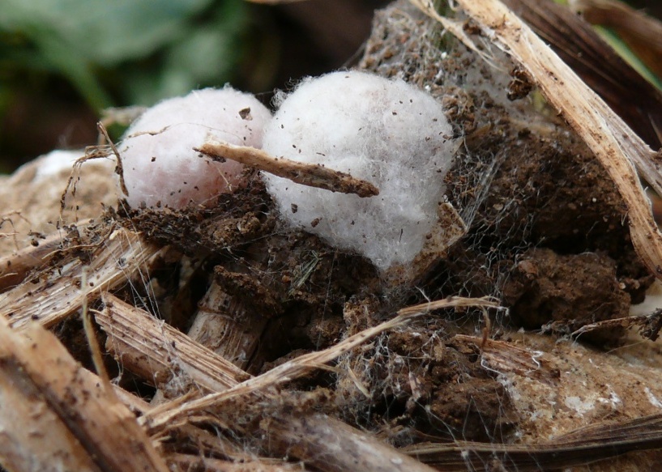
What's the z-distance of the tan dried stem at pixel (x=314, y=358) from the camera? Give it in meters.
approximately 0.041 m
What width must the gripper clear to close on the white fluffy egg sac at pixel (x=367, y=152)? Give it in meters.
approximately 0.010 m
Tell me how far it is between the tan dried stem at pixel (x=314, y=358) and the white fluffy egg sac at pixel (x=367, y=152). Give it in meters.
approximately 0.012 m
